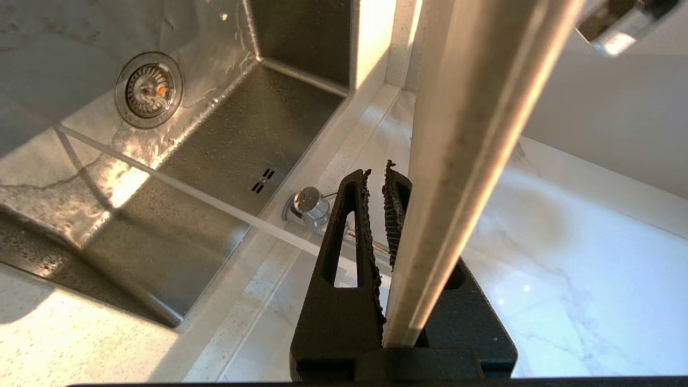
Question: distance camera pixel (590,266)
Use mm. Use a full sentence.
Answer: Pixel (590,266) has a depth from the camera of 559mm.

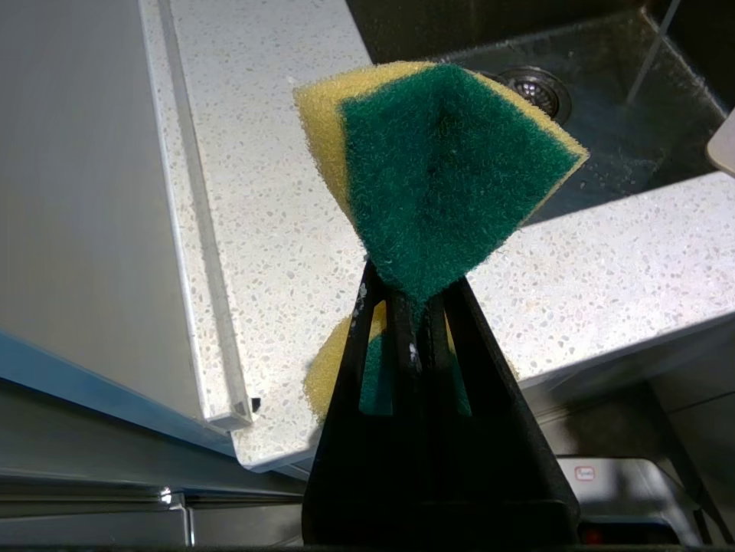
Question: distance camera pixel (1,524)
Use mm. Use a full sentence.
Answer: Pixel (1,524) has a depth from the camera of 166mm.

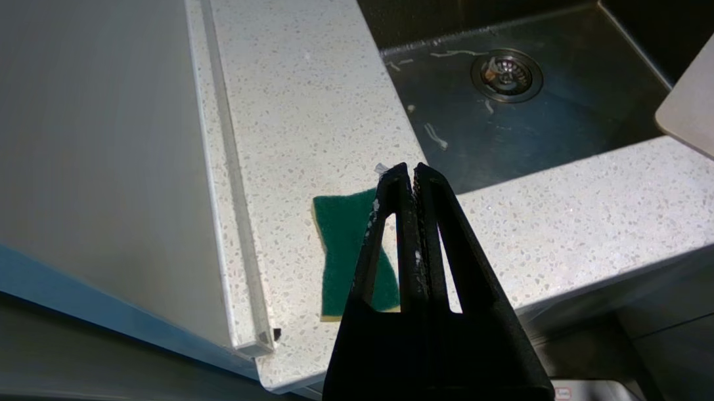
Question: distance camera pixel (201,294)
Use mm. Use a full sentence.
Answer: Pixel (201,294) has a depth from the camera of 235mm.

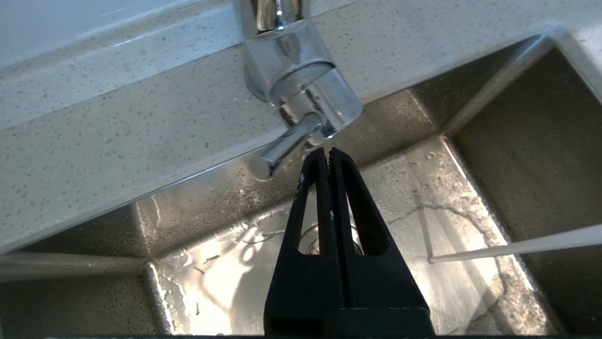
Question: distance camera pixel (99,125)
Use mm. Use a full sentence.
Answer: Pixel (99,125) has a depth from the camera of 275mm.

